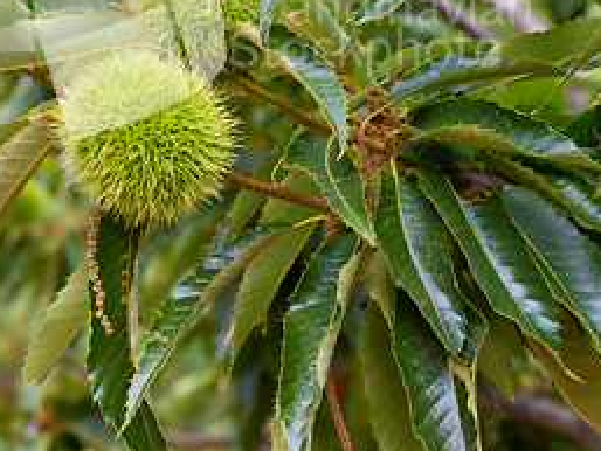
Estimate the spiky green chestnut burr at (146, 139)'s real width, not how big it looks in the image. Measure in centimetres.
About 6.5 centimetres
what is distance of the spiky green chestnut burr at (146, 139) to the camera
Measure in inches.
About 22.2 inches
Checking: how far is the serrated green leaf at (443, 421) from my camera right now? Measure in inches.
About 21.3 inches
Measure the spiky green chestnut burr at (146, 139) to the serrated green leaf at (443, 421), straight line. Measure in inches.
About 5.7 inches
